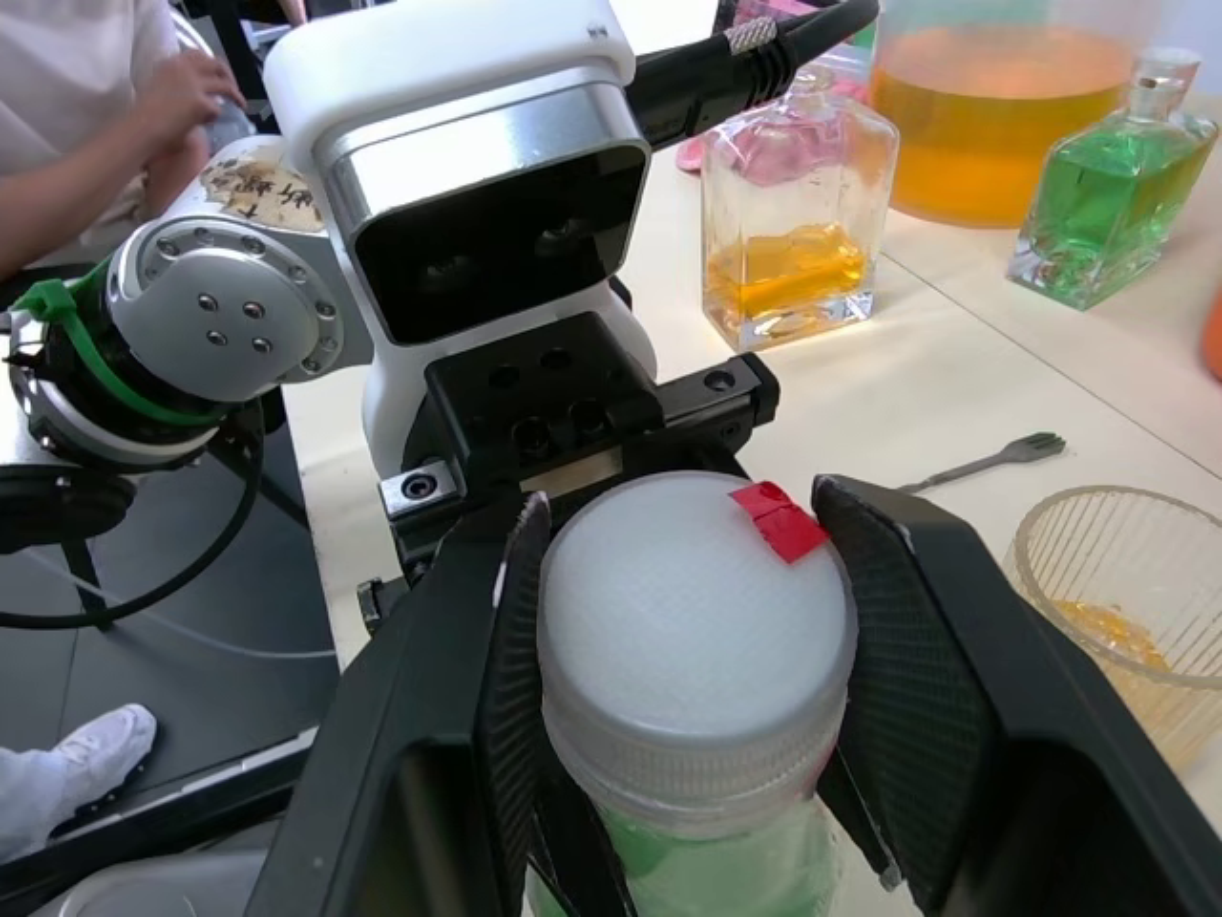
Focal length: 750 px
1. Give your best guess for how wide the white cap seen at (695,610) is. Report lengths in mm.
33
